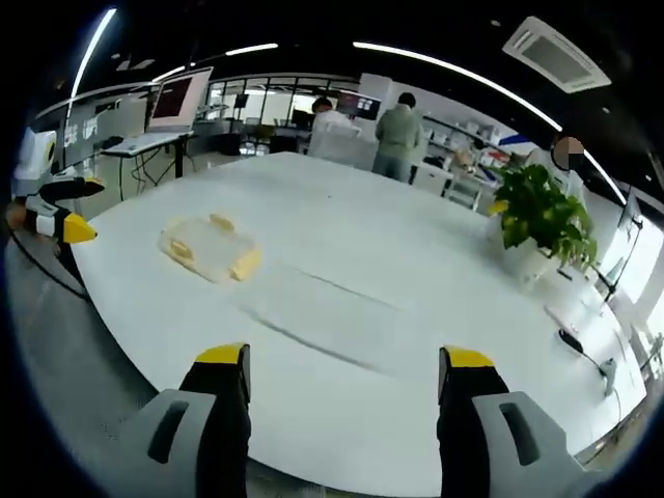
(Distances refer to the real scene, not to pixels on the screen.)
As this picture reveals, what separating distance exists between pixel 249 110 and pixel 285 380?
5.785 metres

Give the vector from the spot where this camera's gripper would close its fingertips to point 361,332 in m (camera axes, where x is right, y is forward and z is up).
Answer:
(0.015, 0.127, -0.042)

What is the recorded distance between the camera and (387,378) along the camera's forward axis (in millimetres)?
206

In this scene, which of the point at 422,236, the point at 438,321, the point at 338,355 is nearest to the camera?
the point at 338,355

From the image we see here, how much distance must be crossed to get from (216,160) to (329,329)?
463.3 cm

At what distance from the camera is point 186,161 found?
3.345 metres

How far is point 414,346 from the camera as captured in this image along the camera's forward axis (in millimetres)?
250

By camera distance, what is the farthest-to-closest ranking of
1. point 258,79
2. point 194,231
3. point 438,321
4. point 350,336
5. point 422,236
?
point 258,79
point 422,236
point 194,231
point 438,321
point 350,336

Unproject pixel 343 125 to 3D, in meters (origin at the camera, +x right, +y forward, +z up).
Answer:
(0.046, 2.167, 1.427)

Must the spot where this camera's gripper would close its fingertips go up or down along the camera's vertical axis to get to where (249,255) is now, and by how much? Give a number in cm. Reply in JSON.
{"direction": "up", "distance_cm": 5.0}

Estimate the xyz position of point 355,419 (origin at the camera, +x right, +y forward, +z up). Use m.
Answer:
(0.014, 0.161, -0.155)

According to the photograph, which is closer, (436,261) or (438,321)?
(438,321)

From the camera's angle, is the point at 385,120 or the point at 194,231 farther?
the point at 385,120

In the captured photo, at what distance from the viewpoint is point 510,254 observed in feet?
1.711

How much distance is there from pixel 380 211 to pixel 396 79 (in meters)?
5.468

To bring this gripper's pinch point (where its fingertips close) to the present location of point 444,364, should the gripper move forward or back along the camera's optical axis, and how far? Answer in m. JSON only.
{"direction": "back", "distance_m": 0.043}

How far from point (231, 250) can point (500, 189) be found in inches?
26.28

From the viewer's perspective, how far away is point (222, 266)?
290mm

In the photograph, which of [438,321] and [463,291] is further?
[463,291]

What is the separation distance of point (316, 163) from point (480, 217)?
3.039 ft

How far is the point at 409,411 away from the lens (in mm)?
173

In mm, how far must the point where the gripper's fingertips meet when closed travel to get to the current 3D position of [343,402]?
100

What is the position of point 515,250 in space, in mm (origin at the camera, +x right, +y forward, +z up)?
(519, 499, 6)

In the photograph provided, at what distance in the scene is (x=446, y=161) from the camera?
15.742 ft

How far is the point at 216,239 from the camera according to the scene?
1.122ft

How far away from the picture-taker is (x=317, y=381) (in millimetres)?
190

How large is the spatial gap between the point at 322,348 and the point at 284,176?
668mm
